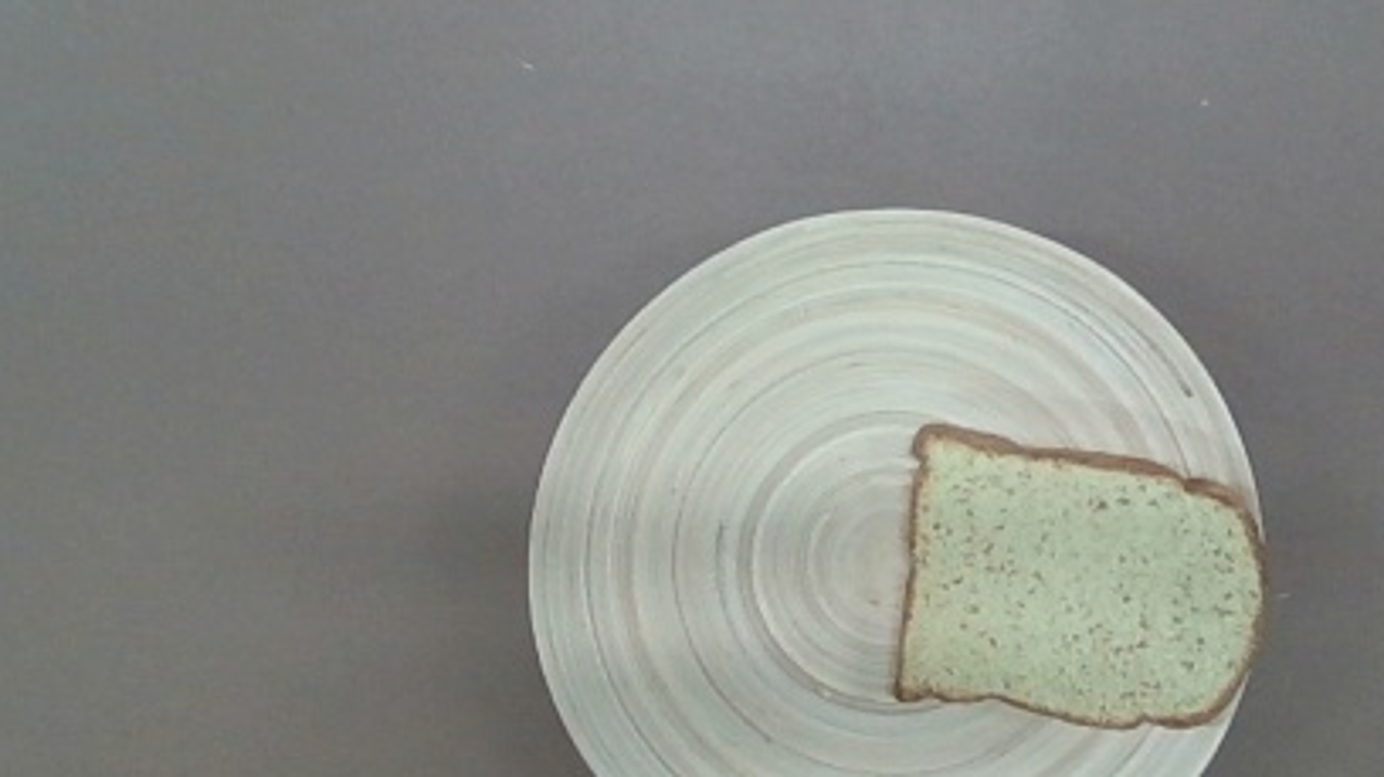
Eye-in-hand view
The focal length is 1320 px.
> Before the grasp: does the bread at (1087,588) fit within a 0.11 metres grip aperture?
No
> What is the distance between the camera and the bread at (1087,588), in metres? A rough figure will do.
0.52 metres
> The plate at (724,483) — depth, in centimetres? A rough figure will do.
55 centimetres
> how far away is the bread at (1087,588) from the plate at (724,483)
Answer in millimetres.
154 millimetres
